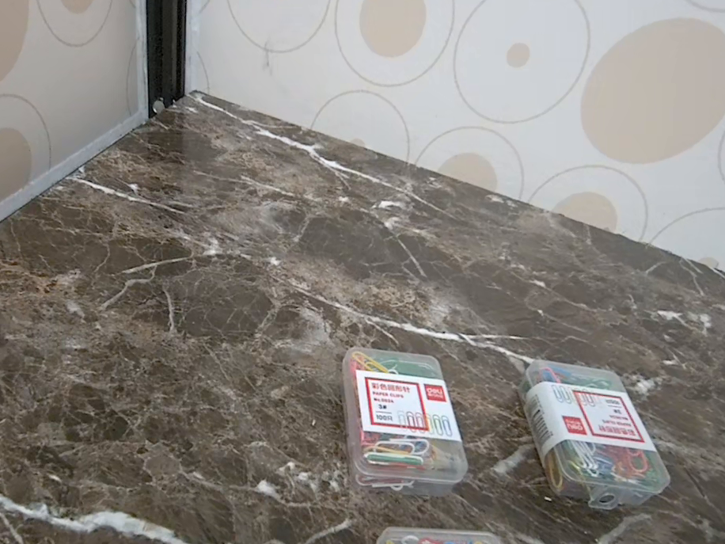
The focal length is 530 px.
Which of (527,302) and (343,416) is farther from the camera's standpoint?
(527,302)

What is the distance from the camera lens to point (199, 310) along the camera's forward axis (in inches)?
12.08

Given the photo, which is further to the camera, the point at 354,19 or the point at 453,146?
the point at 453,146

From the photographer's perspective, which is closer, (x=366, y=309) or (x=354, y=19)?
(x=366, y=309)

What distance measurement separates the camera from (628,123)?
50.9 centimetres

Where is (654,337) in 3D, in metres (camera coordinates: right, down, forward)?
(0.197, 0.046, 0.408)

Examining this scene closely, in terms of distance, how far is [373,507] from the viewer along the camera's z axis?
24.4 centimetres

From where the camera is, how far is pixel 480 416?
0.31 metres

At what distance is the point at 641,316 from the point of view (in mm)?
424

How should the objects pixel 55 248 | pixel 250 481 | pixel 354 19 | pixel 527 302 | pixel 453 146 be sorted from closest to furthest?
pixel 250 481 → pixel 55 248 → pixel 527 302 → pixel 354 19 → pixel 453 146

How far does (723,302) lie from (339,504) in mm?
374

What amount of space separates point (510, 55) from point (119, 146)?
0.34 m

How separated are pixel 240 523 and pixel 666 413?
26.7 cm

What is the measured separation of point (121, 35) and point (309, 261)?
0.31 m

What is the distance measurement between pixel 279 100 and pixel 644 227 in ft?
1.19

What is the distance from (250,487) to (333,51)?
0.41 m

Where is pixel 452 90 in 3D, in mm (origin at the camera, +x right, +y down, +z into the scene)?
(75, -151, 525)

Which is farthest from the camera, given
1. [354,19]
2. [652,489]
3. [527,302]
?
[354,19]

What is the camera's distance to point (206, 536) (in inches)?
8.24

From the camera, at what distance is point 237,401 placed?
26.6cm

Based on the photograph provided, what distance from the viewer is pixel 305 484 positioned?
24.2 cm

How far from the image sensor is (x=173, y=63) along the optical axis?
1.780 ft

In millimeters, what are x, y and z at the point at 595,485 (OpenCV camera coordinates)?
(109, 97, 271)
